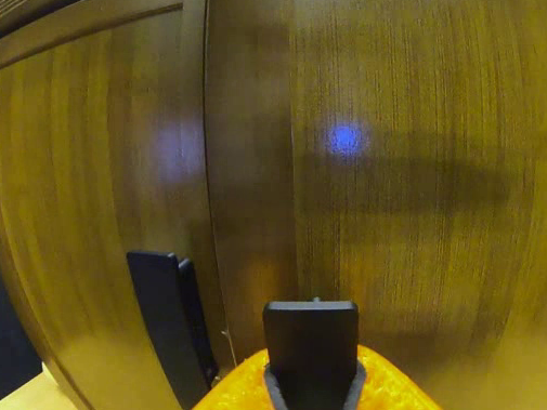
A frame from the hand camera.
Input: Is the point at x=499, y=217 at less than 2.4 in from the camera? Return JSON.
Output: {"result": false}
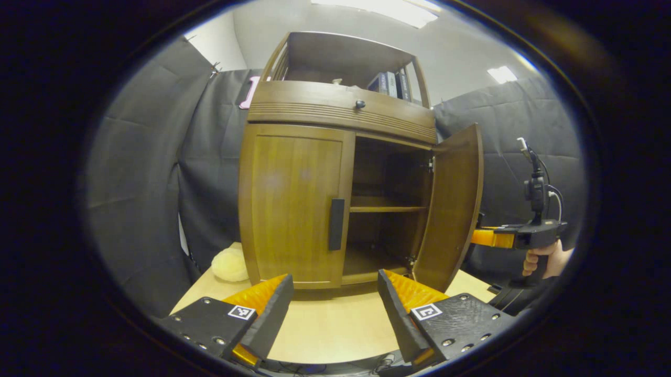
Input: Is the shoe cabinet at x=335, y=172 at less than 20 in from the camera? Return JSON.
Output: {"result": true}
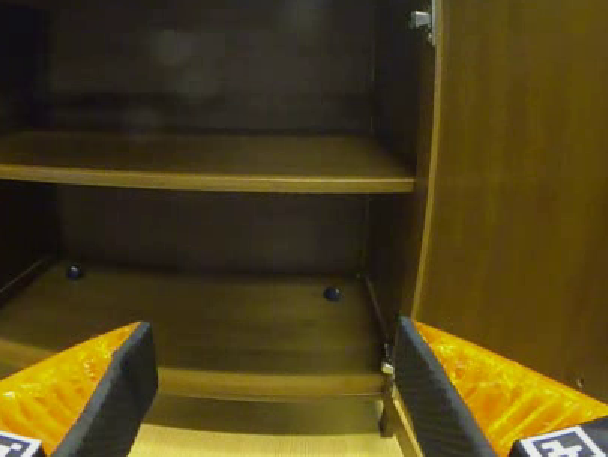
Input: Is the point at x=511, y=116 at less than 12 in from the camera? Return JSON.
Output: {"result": true}
